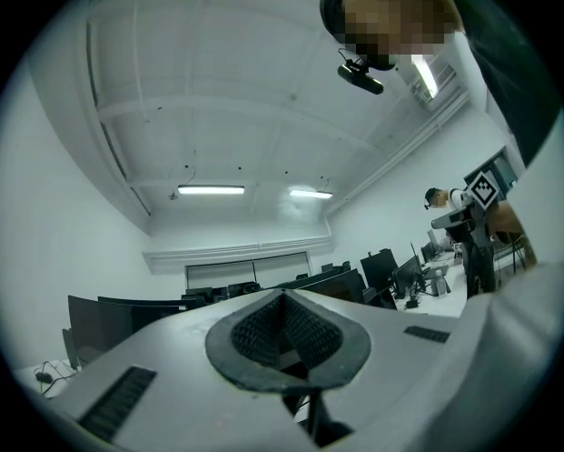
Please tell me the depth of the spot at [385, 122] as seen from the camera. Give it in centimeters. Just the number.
212.4

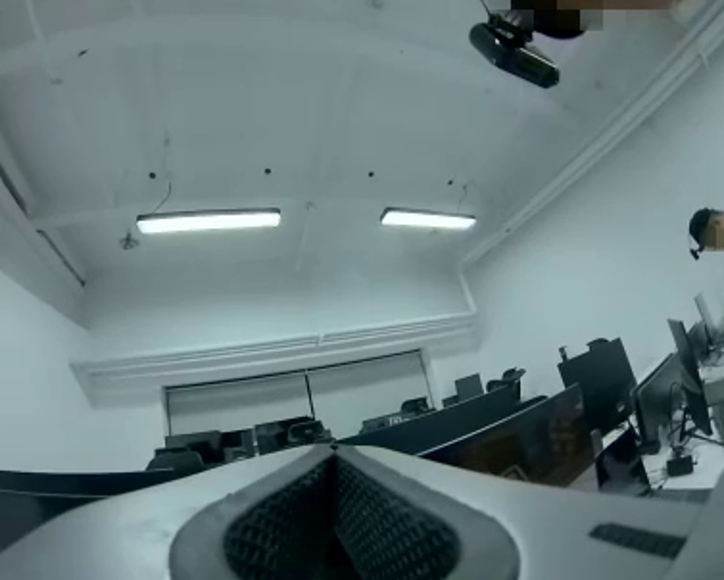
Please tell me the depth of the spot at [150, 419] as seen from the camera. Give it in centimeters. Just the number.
275.3

